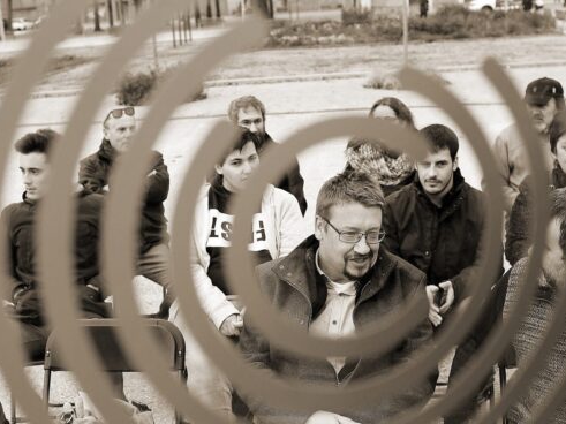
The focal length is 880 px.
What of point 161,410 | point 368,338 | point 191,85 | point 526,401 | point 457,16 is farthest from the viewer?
point 457,16

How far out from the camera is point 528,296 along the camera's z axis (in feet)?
3.01

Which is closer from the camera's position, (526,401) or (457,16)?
(526,401)

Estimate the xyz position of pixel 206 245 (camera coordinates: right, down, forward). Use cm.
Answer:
(-27, 12, 318)

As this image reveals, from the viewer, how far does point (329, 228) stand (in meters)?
2.05

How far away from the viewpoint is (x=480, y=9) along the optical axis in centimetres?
2112

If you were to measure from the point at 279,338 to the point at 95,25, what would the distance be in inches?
134

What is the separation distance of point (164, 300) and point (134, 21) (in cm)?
345

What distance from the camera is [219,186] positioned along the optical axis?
3.26 m

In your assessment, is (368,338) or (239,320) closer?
(368,338)

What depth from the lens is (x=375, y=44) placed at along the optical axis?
1967 cm

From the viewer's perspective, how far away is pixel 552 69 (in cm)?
1380

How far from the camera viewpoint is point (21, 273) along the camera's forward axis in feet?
10.3

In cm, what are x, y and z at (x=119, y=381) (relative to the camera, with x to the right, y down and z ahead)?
(-60, 62, 323)

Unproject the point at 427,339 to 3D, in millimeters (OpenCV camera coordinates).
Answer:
(384, 340, 2339)

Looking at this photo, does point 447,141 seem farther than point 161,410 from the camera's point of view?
No

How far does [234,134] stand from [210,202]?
2.37 m

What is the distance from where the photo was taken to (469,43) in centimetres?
1930

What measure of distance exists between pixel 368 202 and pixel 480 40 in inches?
749

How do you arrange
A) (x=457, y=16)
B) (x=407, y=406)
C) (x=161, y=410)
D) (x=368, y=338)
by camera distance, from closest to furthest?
(x=368, y=338)
(x=407, y=406)
(x=161, y=410)
(x=457, y=16)

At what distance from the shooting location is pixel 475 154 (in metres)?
0.85

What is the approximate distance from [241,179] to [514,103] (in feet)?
7.26

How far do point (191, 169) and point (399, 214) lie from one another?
248 cm
